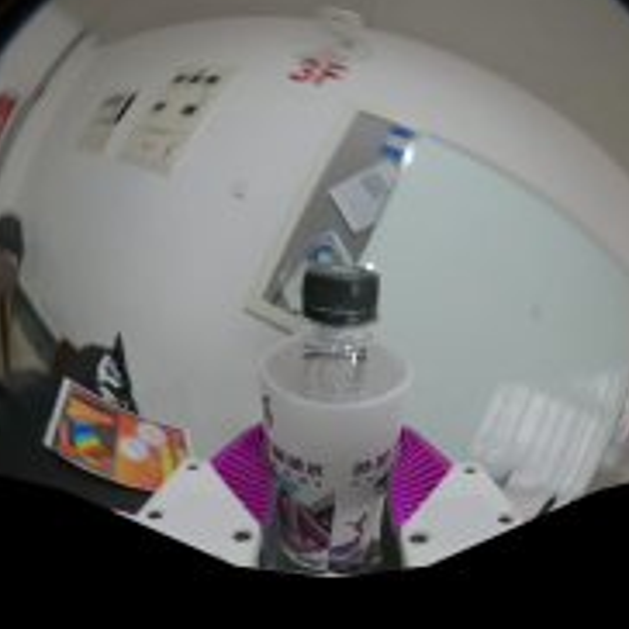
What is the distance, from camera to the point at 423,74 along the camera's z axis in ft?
3.613

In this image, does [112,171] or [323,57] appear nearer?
[323,57]

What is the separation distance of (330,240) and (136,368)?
1.148 metres

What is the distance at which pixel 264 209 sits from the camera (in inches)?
48.49

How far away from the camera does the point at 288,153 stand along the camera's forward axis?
3.972 feet

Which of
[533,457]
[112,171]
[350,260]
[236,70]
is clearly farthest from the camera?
[112,171]

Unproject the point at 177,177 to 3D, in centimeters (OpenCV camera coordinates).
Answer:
(-69.5, -67.2, 129.2)

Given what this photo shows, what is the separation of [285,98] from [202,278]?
0.966 meters

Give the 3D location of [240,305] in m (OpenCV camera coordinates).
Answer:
(-0.315, -0.035, 1.255)

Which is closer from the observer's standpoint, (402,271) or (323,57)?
(402,271)

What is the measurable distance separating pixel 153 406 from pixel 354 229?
1.273 metres

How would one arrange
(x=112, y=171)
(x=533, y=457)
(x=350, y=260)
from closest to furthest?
(x=533, y=457) < (x=350, y=260) < (x=112, y=171)

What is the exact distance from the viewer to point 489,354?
721 mm

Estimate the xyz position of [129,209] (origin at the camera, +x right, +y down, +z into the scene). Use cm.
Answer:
(-101.5, -55.6, 134.0)

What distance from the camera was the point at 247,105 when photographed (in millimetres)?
1234

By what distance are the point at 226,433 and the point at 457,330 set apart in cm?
107.8

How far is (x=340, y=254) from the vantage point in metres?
1.171

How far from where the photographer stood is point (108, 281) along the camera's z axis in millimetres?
1365

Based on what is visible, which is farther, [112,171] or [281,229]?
[112,171]

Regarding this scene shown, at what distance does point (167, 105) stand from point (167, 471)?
185.3 cm

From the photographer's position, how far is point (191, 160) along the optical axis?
4.197 feet

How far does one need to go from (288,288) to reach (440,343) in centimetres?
66.0

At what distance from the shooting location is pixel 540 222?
0.720 metres
